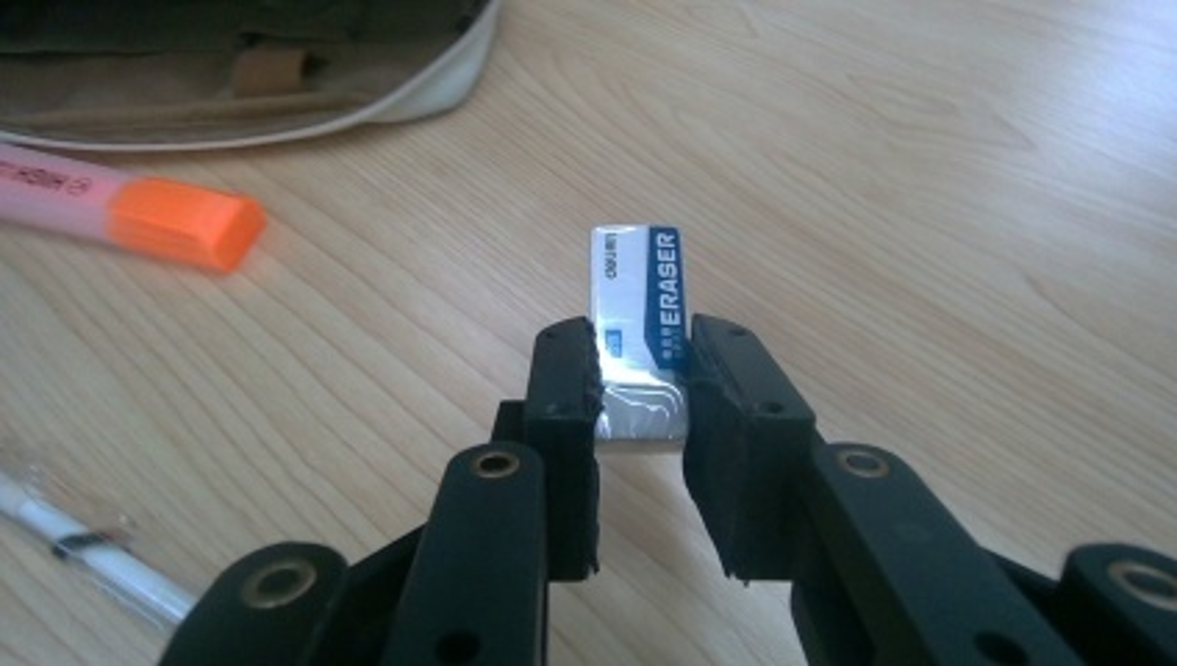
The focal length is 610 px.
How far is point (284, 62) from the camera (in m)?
0.209
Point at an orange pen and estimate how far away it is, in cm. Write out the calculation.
Location: (165, 217)
Edge pixels: (118, 244), (134, 177)
Size in pixels = √((134 − 118)² + (244 − 177)²) = 69 px
Real size ≈ 2.2 cm
Distance from the camera = focal length × real size / size in pixels = 610 × 2.2 / 69 = 19.4 cm
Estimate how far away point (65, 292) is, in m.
0.186
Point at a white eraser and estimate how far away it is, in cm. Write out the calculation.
Location: (639, 295)
Edge pixels: (639, 226), (639, 448)
Size in pixels = 448 − 226 = 222 px
Real size ≈ 3.5 cm
Distance from the camera = focal length × real size / size in pixels = 610 × 3.5 / 222 = 9.6 cm
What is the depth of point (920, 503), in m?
0.062
